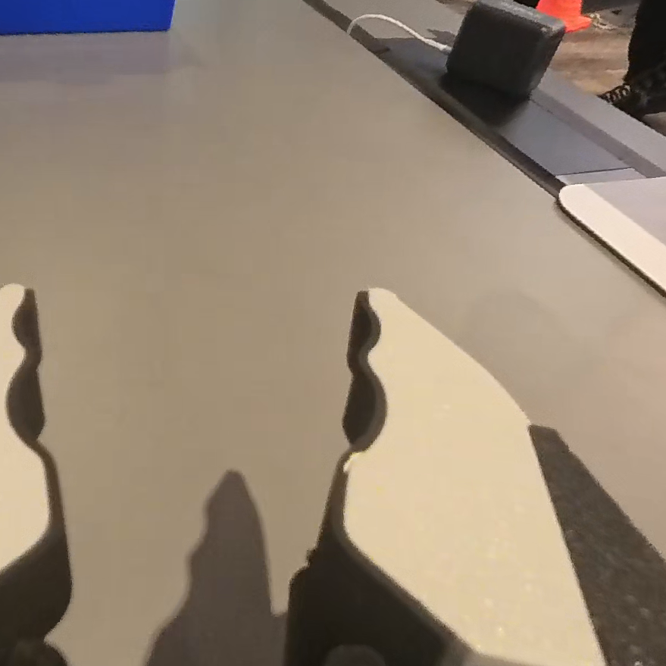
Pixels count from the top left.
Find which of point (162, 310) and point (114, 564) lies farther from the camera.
point (162, 310)
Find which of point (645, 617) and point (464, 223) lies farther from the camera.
point (464, 223)
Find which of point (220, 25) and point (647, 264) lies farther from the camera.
point (220, 25)
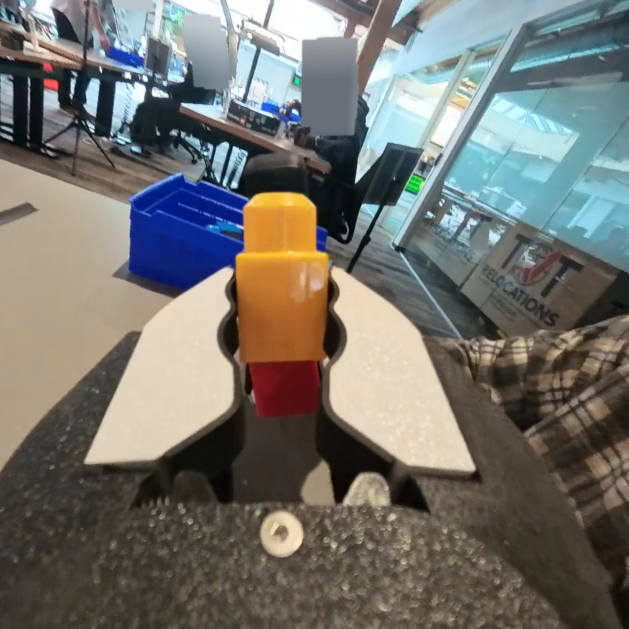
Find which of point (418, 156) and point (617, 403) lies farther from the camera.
point (418, 156)
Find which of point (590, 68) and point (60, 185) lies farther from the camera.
point (590, 68)
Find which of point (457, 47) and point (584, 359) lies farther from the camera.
point (457, 47)
